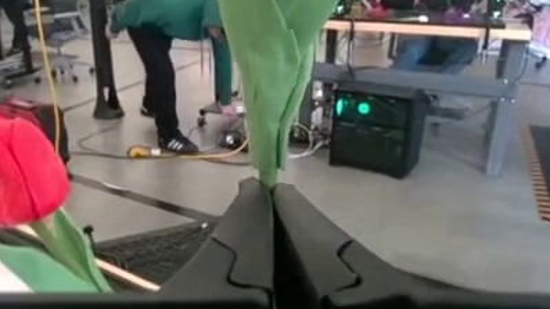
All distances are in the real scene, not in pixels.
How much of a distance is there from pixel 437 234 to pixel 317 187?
664mm

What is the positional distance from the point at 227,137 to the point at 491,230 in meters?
1.706

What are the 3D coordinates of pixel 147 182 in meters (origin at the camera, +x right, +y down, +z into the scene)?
(-0.751, 0.162, 2.586)

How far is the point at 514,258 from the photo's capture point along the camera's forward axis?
2097 mm

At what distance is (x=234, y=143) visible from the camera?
3.127 metres

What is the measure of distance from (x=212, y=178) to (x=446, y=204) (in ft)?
4.239

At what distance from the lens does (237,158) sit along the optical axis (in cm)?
294.1

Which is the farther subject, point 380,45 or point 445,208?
point 380,45

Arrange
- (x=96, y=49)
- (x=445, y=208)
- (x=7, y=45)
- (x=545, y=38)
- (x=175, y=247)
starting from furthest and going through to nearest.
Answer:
(x=545, y=38) > (x=7, y=45) > (x=96, y=49) > (x=445, y=208) > (x=175, y=247)

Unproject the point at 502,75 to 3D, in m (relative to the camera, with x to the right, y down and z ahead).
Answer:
(1.277, -0.453, 2.659)

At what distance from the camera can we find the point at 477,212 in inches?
95.81

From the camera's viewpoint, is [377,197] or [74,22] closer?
[377,197]

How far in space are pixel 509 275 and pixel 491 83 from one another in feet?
3.691

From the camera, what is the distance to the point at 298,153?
9.812 feet

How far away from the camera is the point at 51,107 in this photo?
262.9 cm

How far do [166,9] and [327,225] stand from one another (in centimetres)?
260.3

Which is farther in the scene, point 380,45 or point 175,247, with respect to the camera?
point 380,45

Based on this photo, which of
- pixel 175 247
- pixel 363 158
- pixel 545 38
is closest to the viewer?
pixel 175 247

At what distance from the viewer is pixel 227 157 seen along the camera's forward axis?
9.684 ft

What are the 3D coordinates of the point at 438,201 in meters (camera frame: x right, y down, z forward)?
(0.861, 0.246, 2.517)

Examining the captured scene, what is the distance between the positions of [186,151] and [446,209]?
160.9 centimetres

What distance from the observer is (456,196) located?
2.576m

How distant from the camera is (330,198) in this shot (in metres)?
2.486
